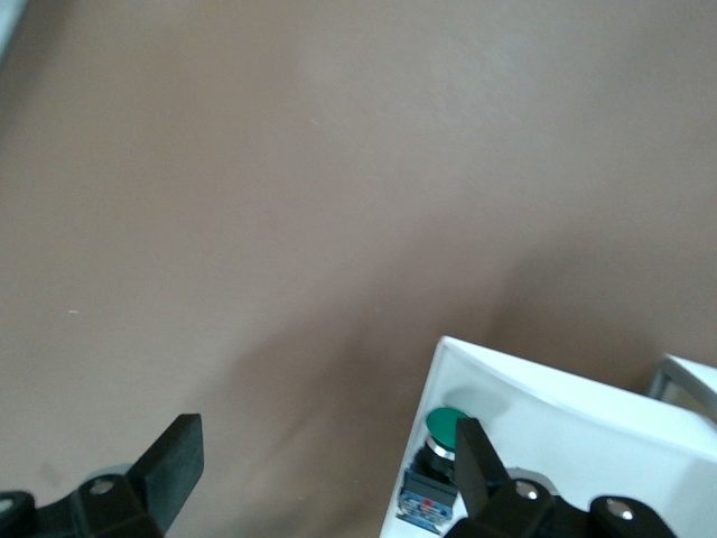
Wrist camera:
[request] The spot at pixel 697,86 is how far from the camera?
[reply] The spot at pixel 697,86 sits about 29.8 centimeters away.
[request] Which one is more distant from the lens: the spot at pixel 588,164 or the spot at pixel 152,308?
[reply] Looks like the spot at pixel 152,308.
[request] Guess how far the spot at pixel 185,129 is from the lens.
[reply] Roughly 38.4 centimeters from the viewpoint.
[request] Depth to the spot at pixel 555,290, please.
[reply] The depth is 34.4 centimeters.
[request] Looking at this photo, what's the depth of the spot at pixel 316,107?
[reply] It's about 35.6 centimeters away.
